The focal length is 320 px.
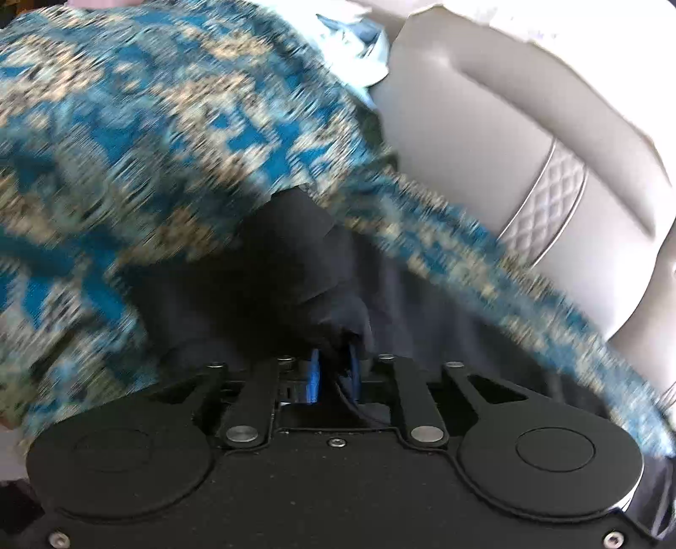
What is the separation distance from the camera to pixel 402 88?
0.46 meters

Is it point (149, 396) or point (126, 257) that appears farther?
point (126, 257)

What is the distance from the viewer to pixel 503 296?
14.48 inches

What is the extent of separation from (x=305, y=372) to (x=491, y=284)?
0.35m

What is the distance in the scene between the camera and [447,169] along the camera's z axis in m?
0.46

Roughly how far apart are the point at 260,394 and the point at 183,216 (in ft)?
0.56

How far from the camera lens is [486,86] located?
435 mm

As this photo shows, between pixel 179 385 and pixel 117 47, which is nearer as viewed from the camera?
pixel 179 385

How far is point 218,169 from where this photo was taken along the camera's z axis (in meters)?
0.22

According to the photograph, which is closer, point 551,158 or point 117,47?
point 117,47

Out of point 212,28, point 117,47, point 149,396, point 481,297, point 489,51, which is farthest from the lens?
point 489,51

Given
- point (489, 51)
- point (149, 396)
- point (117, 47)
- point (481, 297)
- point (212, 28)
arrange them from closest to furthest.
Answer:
point (149, 396) < point (117, 47) < point (212, 28) < point (481, 297) < point (489, 51)

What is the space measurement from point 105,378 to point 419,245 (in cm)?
33.3

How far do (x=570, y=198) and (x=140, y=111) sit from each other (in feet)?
1.87

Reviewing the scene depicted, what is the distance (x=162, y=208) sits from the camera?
0.619 feet

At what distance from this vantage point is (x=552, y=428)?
2.08 inches

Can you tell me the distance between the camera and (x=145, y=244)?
17.4 cm

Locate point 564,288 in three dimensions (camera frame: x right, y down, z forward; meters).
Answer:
(0.400, 0.038, 0.451)

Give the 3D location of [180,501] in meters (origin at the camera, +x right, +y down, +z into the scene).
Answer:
(-0.027, 0.040, 0.038)

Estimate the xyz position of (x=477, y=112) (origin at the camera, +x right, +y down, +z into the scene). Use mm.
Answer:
(227, -250, 431)

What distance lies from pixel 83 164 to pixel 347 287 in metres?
0.17

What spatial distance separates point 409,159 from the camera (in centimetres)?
47.7

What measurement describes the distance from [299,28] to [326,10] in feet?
0.67
